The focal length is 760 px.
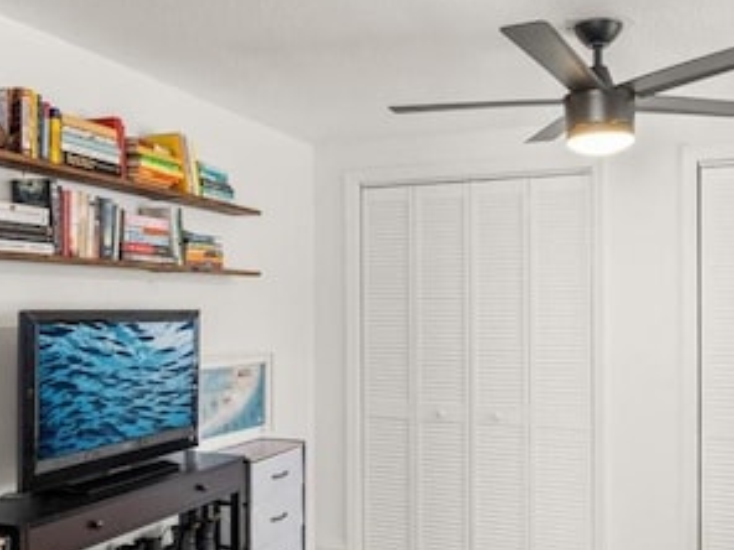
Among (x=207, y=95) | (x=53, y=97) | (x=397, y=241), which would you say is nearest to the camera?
(x=53, y=97)

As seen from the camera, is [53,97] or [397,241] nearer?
[53,97]

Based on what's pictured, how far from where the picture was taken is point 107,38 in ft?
9.71

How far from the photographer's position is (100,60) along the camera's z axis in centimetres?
316

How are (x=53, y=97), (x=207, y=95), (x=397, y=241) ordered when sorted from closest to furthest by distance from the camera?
(x=53, y=97), (x=207, y=95), (x=397, y=241)

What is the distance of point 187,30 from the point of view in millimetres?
2867

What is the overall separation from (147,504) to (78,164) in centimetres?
123

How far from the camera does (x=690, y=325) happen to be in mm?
3741

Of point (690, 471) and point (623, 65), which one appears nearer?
point (623, 65)

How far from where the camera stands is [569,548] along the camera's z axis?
3942mm

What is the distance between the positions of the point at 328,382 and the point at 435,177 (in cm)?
137

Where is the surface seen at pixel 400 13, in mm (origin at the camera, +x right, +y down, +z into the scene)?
(123, -873, 2645)

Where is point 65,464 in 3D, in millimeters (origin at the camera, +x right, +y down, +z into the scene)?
(-1016, 653, 2605)

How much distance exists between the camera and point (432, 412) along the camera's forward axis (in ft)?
14.1

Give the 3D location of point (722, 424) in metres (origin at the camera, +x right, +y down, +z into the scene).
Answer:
(1.81, 0.76, 3.68)

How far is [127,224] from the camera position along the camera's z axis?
9.80ft

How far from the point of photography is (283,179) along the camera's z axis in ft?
14.4

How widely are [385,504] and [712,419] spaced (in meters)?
1.89

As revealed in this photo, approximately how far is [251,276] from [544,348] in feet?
5.27

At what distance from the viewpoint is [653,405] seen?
3791 millimetres

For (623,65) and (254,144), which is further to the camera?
(254,144)

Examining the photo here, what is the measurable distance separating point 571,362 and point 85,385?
2459 millimetres

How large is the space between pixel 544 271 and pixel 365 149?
4.19 ft
